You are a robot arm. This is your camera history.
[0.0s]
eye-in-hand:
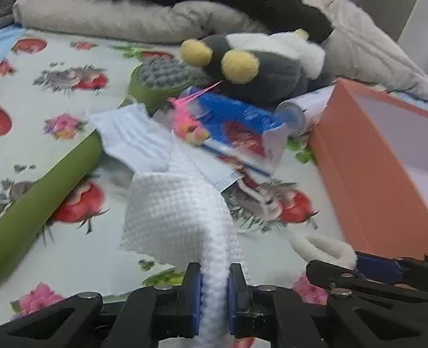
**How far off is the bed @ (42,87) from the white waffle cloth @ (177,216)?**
42.3 cm.

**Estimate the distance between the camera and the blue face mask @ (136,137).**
39.3 cm.

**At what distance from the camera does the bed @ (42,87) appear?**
46.5 cm.

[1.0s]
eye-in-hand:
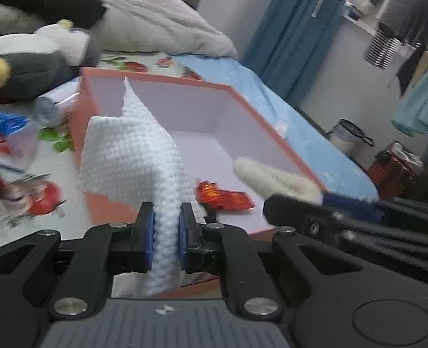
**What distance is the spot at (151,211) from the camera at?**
13.2 cm.

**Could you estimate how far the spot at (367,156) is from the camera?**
227.1 cm.

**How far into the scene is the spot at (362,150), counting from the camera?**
228.7 cm.

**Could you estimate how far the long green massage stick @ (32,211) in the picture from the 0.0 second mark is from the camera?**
27.9 cm.

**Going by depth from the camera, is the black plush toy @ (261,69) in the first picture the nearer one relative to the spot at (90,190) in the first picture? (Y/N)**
N.

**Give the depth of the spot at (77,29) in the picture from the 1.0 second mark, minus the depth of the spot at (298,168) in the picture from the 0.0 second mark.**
10.7 cm.

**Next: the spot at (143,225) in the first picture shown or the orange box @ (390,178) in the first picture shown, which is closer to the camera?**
The spot at (143,225) in the first picture shown.

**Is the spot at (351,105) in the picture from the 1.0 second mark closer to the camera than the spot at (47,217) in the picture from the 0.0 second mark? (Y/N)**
N.

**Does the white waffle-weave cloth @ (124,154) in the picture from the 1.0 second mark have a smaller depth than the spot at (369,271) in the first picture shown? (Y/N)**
Y.

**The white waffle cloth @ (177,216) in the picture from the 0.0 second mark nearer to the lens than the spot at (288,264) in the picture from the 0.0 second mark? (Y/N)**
Y.

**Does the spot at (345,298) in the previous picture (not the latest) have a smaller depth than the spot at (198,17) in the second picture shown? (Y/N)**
Y.

